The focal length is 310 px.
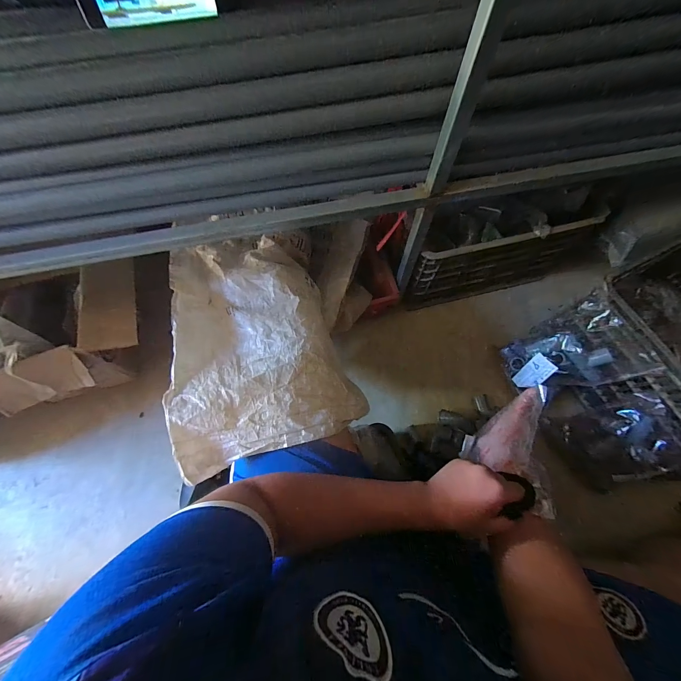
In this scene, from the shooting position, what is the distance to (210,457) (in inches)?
18.54

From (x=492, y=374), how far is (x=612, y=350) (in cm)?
25.8

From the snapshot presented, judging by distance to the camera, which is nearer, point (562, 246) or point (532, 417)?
point (532, 417)

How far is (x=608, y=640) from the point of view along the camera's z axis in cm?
30.3

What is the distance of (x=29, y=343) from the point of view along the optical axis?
0.648 meters

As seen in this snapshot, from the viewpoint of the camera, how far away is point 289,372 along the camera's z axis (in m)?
0.502

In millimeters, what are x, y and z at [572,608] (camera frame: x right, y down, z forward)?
(248, 286, 327)

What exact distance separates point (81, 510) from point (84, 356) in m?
0.368

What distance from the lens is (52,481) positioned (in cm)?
78.9

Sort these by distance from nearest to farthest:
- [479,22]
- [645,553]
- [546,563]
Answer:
[479,22]
[546,563]
[645,553]

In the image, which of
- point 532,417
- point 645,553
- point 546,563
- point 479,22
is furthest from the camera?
point 645,553

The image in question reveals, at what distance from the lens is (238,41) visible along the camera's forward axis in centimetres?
39.6

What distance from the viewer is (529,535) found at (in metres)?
0.393

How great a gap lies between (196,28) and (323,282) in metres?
0.488

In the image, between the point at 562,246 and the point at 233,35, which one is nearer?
the point at 233,35

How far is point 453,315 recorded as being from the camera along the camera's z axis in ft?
3.038

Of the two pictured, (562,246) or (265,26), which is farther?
(562,246)

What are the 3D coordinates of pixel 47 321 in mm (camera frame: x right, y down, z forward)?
(-720, -47, 754)

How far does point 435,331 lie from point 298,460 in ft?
2.000

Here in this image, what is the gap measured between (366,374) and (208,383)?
1.549 feet

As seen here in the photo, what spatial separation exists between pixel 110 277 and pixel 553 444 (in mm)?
1142

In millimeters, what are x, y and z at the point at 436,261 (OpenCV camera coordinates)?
(219, -182, 702)

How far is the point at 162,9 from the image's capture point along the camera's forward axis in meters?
0.354
